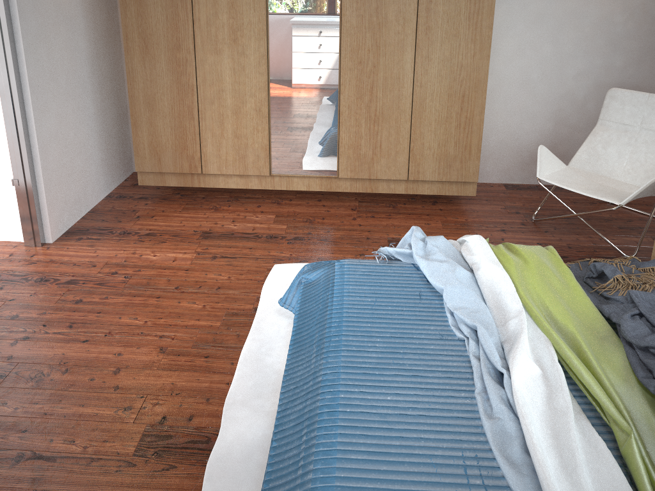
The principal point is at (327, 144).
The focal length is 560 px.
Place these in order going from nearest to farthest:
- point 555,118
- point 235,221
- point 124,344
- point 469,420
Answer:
point 469,420 < point 124,344 < point 235,221 < point 555,118

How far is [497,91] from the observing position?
393 cm

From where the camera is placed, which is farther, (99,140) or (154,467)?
(99,140)

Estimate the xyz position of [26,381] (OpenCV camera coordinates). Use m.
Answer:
(-1.13, 0.89, 2.09)

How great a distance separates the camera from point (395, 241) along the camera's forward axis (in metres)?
3.21

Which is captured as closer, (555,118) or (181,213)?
(181,213)

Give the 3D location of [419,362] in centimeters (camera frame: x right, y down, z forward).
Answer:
(29, 69, 176)

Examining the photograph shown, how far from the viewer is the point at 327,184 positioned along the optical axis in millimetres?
3604

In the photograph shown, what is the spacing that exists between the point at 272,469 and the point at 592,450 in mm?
818

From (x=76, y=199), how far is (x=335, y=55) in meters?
1.80

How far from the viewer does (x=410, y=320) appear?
197cm

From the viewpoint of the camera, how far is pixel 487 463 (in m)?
1.40

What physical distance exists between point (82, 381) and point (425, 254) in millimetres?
1408

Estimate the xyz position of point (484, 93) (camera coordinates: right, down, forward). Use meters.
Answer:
(0.94, -0.31, 3.34)

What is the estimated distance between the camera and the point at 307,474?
4.55 feet

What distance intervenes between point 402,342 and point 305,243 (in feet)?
4.50

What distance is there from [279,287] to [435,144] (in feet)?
4.46

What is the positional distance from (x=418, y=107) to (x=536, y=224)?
40.6 inches

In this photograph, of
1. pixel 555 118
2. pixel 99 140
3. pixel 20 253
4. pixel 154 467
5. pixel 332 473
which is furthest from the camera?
pixel 555 118

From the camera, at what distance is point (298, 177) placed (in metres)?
3.60

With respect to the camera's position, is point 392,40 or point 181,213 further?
point 181,213

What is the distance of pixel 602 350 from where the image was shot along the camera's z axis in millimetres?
1728

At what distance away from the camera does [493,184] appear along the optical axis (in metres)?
4.10
